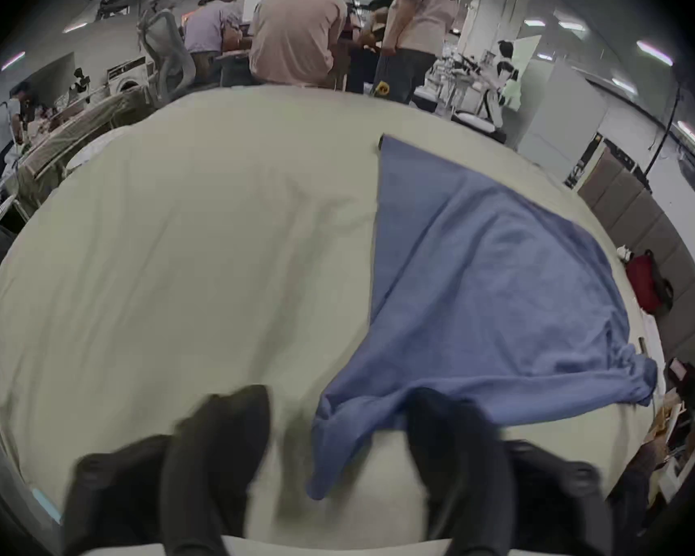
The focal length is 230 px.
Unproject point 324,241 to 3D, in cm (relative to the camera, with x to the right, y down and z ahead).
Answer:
(-2.0, -3.2, 19.9)

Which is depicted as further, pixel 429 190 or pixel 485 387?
pixel 429 190

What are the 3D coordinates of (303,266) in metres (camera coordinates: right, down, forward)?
(-0.034, -0.009, 0.179)

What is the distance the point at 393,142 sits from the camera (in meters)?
0.366

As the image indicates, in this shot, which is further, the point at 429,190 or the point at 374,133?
the point at 374,133

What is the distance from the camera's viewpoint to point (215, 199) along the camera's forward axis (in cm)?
21.4

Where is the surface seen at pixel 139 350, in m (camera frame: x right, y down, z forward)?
(-0.144, 0.048, 0.112)

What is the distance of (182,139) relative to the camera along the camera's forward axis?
0.315 metres

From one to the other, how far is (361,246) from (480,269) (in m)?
0.134

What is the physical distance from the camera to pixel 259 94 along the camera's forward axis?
0.560m

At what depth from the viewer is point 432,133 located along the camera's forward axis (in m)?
0.520

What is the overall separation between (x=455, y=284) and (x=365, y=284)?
9.1 cm

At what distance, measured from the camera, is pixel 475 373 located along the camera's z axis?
0.162 m

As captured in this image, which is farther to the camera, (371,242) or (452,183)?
(452,183)

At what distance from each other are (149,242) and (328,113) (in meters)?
0.485

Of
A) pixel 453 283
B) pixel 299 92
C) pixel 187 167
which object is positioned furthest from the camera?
pixel 299 92

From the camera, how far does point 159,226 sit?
0.179 m

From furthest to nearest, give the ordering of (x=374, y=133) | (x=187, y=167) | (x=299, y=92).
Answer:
(x=299, y=92) → (x=374, y=133) → (x=187, y=167)

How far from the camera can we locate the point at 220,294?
0.151 meters

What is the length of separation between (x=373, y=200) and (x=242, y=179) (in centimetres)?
15.8

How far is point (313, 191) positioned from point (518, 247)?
0.277 m

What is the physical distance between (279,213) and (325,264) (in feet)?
0.250

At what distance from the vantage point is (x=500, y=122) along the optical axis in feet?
6.758
